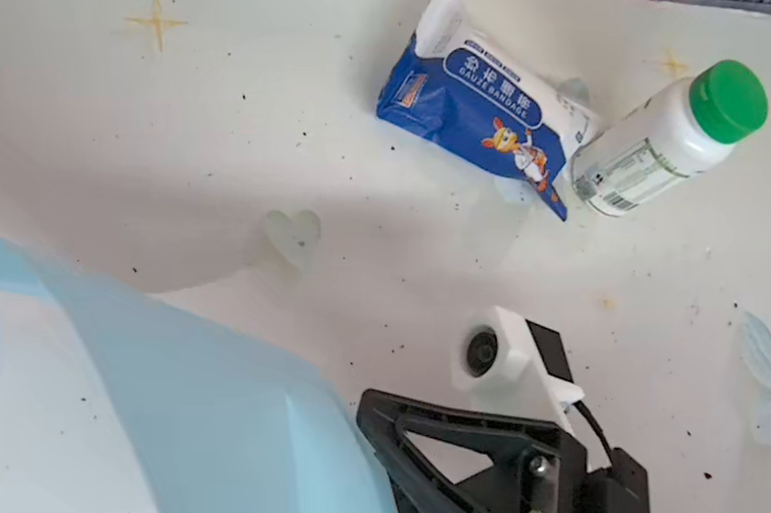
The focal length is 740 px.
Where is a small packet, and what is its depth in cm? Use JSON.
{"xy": [492, 112], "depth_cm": 43.0}
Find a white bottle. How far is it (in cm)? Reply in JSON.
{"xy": [684, 131], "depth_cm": 40.5}
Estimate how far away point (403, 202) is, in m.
0.438
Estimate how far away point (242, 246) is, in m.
0.398
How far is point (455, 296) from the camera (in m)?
0.432
